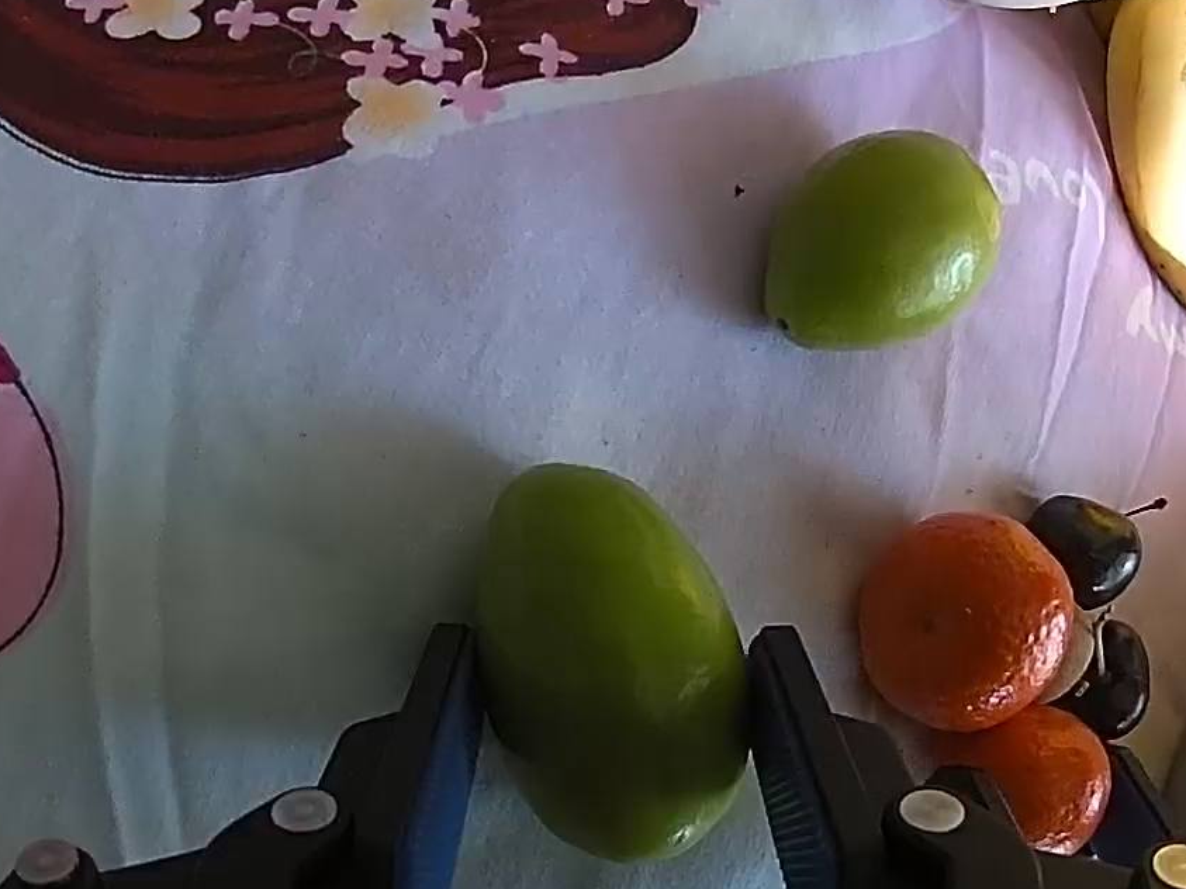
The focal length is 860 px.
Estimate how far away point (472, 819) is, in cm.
12.2
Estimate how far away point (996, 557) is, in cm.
13.8
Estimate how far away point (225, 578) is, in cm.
11.3
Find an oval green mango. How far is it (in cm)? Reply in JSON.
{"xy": [611, 657], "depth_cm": 10.6}
